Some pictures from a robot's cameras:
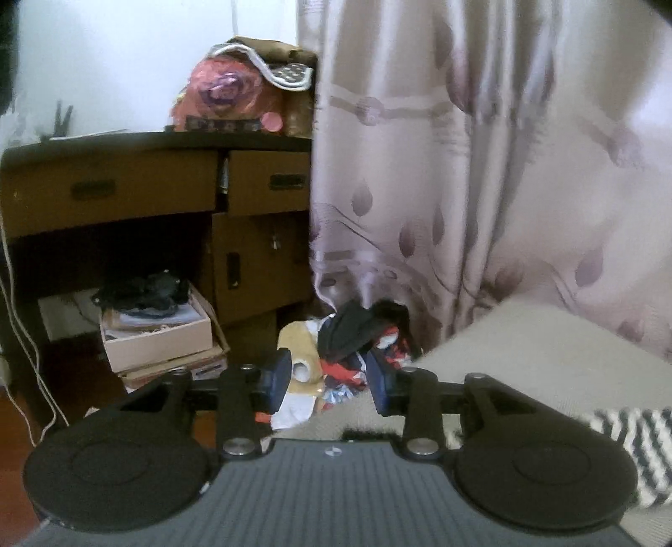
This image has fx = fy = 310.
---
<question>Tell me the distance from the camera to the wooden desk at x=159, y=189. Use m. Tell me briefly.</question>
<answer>I'd estimate 0.534 meters.</answer>
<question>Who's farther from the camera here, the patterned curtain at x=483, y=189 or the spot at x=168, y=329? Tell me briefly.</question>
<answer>The spot at x=168, y=329 is further.</answer>
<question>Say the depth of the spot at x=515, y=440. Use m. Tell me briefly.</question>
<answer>The spot at x=515, y=440 sits about 0.054 meters away.</answer>
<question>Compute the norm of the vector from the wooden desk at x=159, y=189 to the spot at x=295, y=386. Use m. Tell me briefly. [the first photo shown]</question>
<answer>Somewhere around 0.521 meters.</answer>
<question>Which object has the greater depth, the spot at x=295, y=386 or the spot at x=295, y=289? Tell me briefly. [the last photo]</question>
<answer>It's the spot at x=295, y=289.</answer>
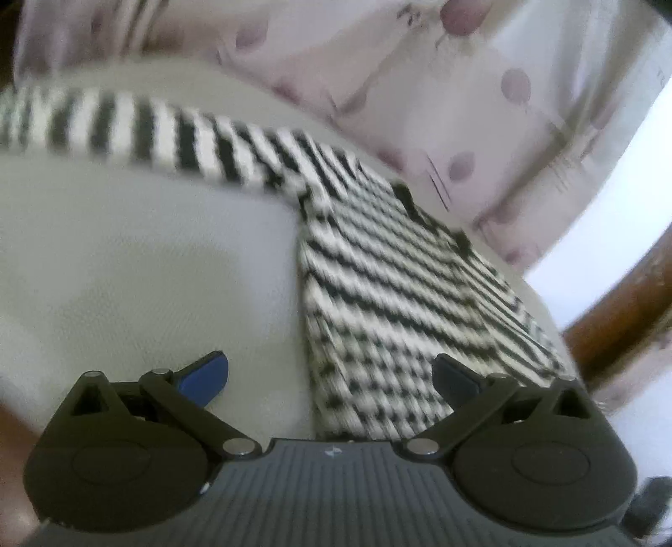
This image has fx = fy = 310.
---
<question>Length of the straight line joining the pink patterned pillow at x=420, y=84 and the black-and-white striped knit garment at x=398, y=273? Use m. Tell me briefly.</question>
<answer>It comes to 0.418 meters.</answer>
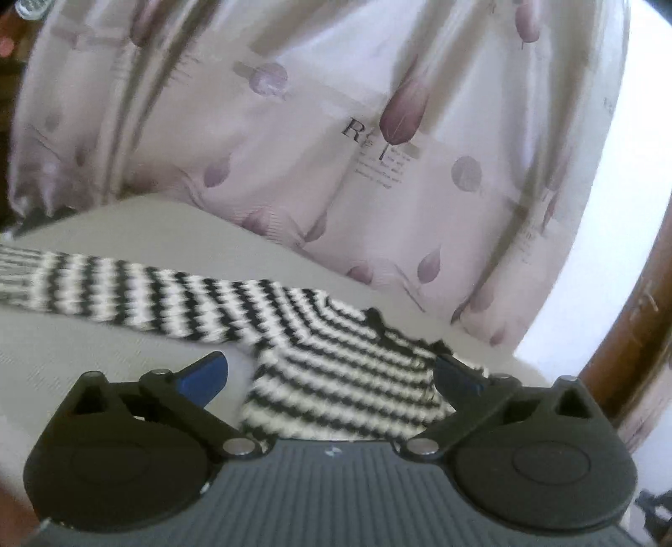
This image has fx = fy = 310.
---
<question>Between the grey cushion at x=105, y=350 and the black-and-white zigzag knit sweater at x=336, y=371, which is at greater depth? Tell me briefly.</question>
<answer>The black-and-white zigzag knit sweater is further.</answer>
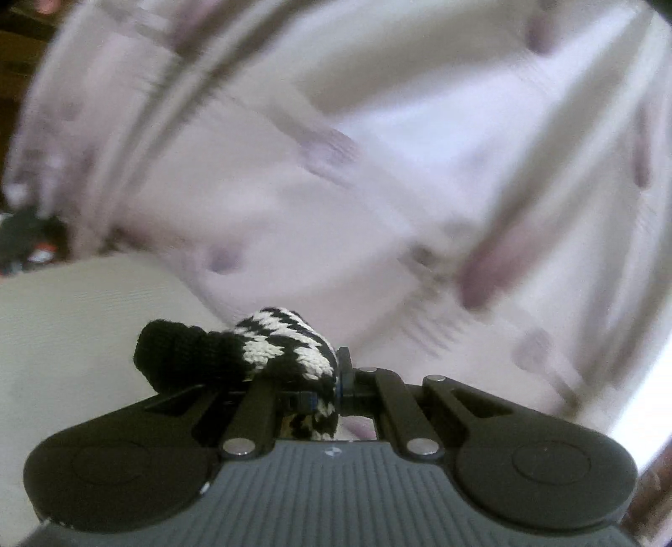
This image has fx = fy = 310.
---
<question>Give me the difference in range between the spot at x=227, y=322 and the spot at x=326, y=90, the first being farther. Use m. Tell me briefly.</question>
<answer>The spot at x=227, y=322 is farther by 0.130 meters.</answer>
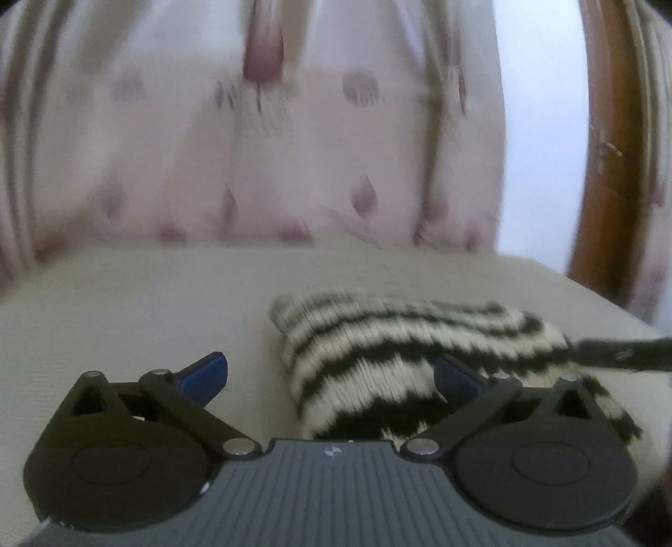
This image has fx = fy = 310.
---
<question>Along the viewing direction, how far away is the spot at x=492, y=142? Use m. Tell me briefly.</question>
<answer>0.642 meters from the camera.</answer>
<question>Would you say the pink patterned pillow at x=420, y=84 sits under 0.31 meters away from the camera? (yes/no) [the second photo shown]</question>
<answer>no</answer>
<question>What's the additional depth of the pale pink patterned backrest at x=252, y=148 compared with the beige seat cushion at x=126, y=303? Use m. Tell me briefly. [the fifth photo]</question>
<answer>Approximately 0.172 meters.</answer>
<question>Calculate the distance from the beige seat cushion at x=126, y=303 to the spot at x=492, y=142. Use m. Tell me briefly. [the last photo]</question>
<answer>Close to 0.810 meters.</answer>
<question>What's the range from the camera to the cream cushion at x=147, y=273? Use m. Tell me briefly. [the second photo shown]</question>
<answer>The camera is 0.155 meters from the cream cushion at x=147, y=273.</answer>
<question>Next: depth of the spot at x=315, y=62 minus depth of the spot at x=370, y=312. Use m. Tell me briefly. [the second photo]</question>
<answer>0.264 meters, approximately.</answer>
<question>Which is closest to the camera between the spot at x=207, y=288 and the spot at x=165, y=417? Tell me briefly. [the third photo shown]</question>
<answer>The spot at x=165, y=417 is nearer.</answer>
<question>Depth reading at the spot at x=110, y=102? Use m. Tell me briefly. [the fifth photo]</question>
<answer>Approximately 0.425 meters.</answer>
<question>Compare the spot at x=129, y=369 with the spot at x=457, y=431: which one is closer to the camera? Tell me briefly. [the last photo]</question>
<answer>The spot at x=457, y=431.</answer>
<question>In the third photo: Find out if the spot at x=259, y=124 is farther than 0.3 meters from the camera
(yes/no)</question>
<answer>yes</answer>
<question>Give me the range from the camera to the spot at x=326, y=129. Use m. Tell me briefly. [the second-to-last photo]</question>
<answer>Maybe 0.423 meters.</answer>
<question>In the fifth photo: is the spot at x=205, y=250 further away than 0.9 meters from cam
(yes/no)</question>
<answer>no</answer>
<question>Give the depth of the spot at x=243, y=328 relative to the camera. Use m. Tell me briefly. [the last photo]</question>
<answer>Close to 0.339 meters.</answer>
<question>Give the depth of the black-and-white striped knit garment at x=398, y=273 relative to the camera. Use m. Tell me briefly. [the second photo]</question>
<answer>That's 0.315 meters.</answer>
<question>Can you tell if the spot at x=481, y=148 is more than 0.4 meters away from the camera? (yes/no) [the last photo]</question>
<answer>yes</answer>
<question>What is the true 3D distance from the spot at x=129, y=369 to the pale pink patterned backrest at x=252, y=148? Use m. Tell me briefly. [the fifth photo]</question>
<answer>Best guess: 0.432 meters.</answer>
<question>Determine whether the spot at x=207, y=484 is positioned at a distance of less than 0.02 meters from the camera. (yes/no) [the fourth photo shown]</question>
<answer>no</answer>
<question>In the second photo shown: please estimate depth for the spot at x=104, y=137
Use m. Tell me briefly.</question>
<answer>Around 0.195 meters.</answer>
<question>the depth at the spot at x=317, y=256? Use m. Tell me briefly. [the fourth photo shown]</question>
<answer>Roughly 0.487 meters.</answer>
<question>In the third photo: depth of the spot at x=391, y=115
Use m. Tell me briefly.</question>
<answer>I'd estimate 0.520 meters.</answer>
